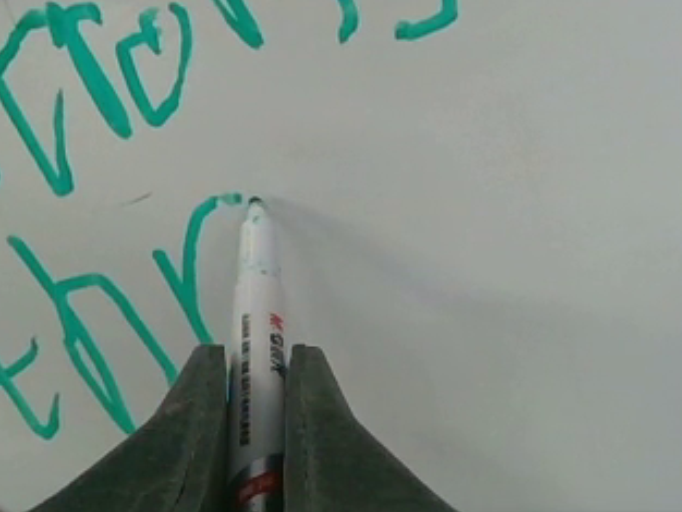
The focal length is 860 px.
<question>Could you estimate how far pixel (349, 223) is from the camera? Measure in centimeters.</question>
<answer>19.7 cm from the camera.</answer>
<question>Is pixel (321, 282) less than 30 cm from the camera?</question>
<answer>Yep</answer>
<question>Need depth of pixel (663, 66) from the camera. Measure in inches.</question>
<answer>Approximately 7.3 in.</answer>
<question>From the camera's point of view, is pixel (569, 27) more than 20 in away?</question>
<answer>Nope</answer>
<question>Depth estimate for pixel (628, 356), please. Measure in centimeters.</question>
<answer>The camera is 21.3 cm from pixel (628, 356).</answer>
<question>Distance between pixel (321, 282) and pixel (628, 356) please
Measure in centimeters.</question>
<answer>They're about 7.8 cm apart.</answer>
